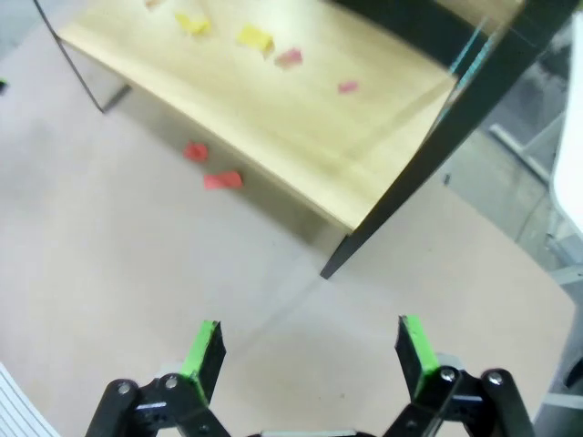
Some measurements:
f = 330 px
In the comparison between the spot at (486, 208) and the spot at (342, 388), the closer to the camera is the spot at (342, 388).
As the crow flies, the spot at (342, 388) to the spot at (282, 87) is 30.6 centimetres.
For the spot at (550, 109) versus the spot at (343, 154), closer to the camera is the spot at (343, 154).
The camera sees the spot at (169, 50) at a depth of 27.7 centimetres.
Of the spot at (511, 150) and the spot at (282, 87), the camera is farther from the spot at (511, 150).
